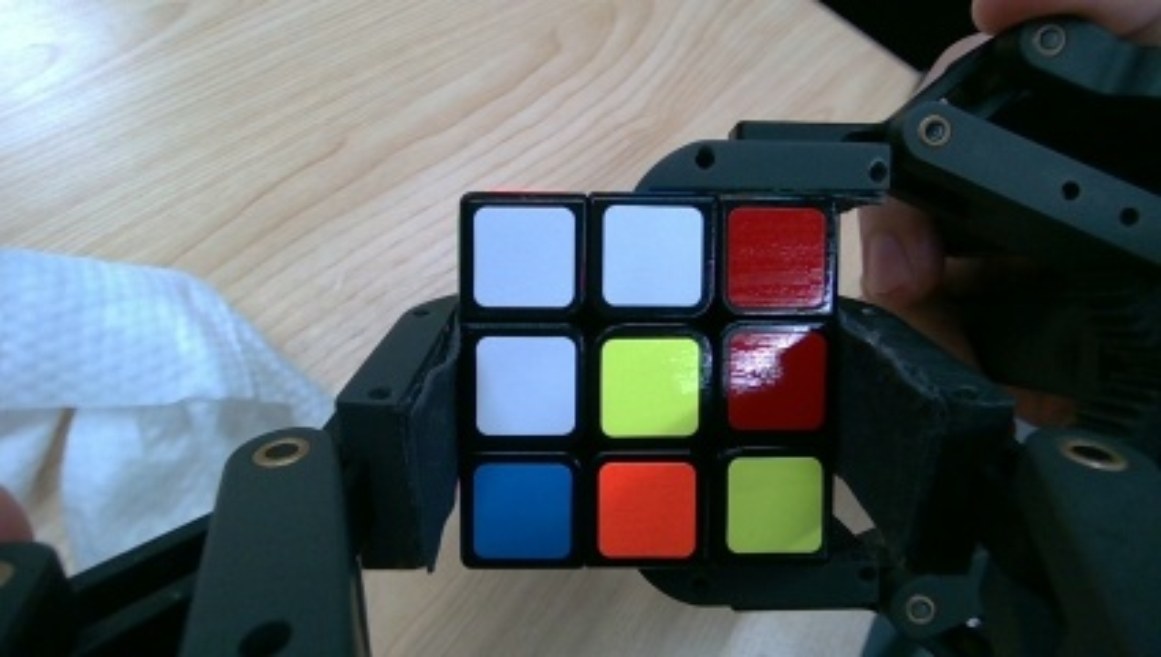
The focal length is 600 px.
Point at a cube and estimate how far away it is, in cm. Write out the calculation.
Position in the image: (650, 384)
Endpoints: (601, 387), (699, 387)
Span in the image = 699 - 601 = 98 px
Physical span: about 1.5 cm
Distance = focal length * physical span / span in the image = 600 * 1.5 / 98 = 9.2 cm
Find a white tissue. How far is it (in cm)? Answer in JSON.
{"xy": [124, 395], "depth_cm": 13.8}
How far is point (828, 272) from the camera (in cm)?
8.7
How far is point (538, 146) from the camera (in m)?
0.261
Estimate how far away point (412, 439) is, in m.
0.071
